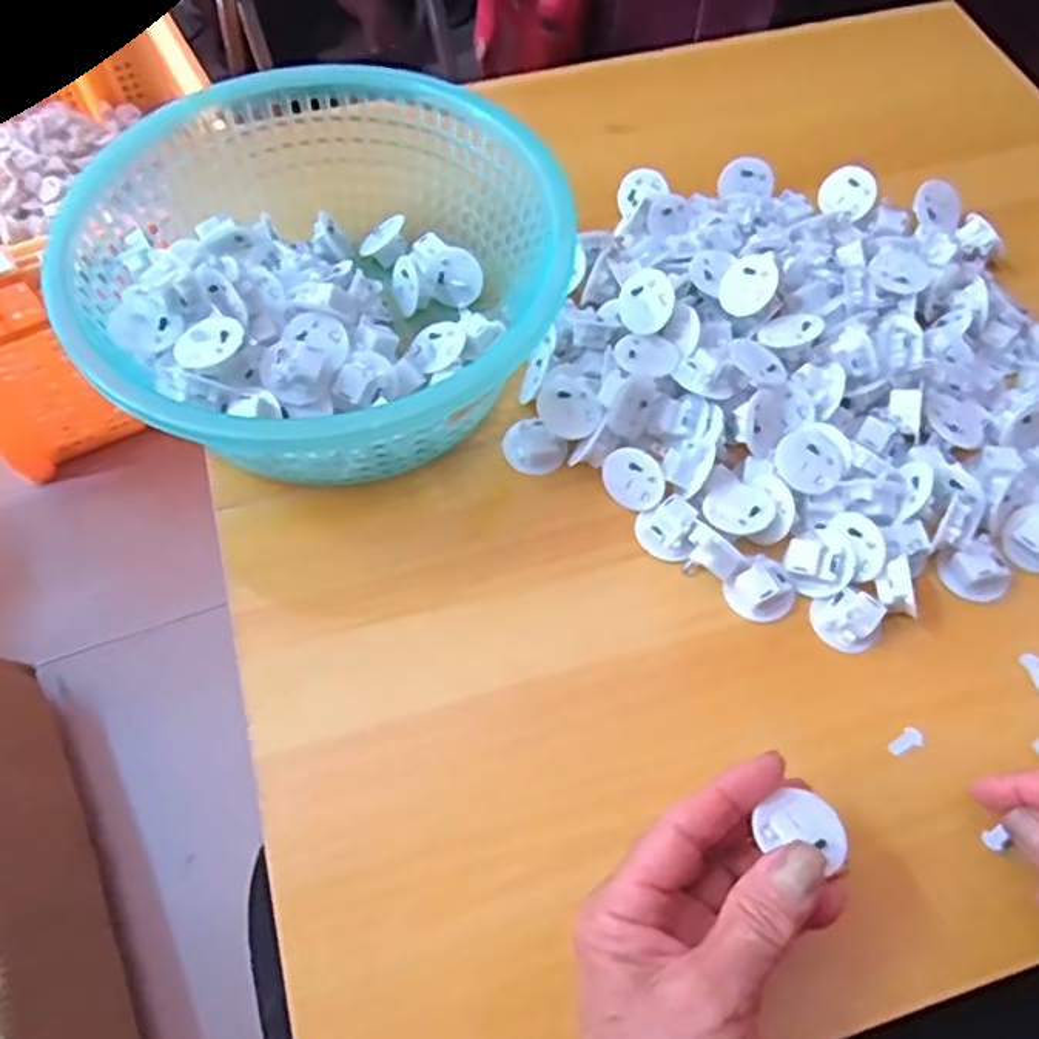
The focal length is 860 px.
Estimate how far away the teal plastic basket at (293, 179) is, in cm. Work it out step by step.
Edge pixels: (41, 272), (572, 272)
Real span ~ 27.5 cm
Span in the image = 572 - 41 = 531 px
Distance = focal length * real span / span in the image = 860 * 27.5 / 531 = 44.5 cm
